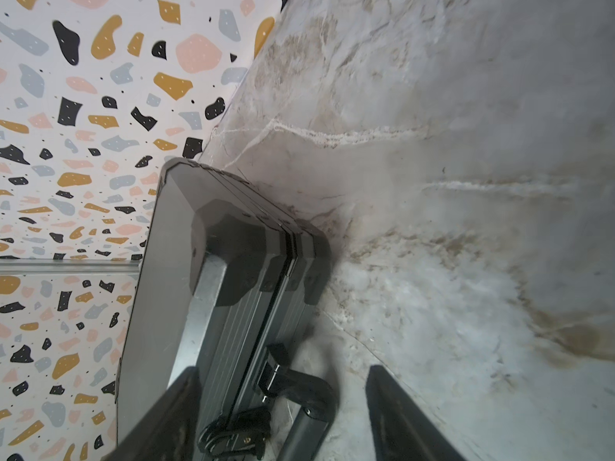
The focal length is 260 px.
### Give the straight-line distance between the black latch located at (235, 435) and the tool tip. (Unit: m)
0.148 m

### Along the approach axis, how far is the handle located at (304, 403) ahead of the jaws? (Unit: m)
0.055 m

### For alignment with the handle located at (304, 403), would you move the gripper left or right?
right

### Along the gripper frame's vertical axis, how far is the handle located at (304, 403) from where the gripper points? (Unit: m)
0.101 m down

